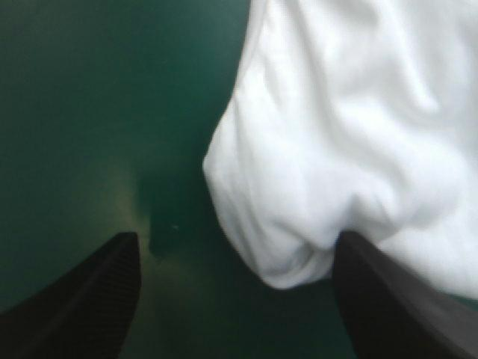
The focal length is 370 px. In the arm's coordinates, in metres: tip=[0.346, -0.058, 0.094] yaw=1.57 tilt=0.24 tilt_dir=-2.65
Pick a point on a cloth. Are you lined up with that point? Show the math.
Cloth: pixel (347, 129)
Going straight down, the gripper lands at: (241, 255)
Offset right in the picture ≈ 0.033 m
Offset up in the picture ≈ 0.041 m
Picture right, in the arm's axes = (cos(yaw), sin(yaw)) = (cos(1.57), sin(1.57)) = (0.001, 1.000)
Picture up, in the arm's axes = (-sin(yaw), cos(yaw)) = (-1.000, 0.001)
Move = offset right × picture right + offset up × picture up = 0.033 × (0.001, 1.000) + 0.041 × (-1.000, 0.001) = (-0.041, 0.033) m
Goal = tip + move = (0.346, -0.058) + (-0.041, 0.033) = (0.305, -0.025) m
Distance to move = √((-0.041)² + 0.033²) = 0.053 m
Lined up (within 0.02 m)? 0.053 ≥ 0.02, so no
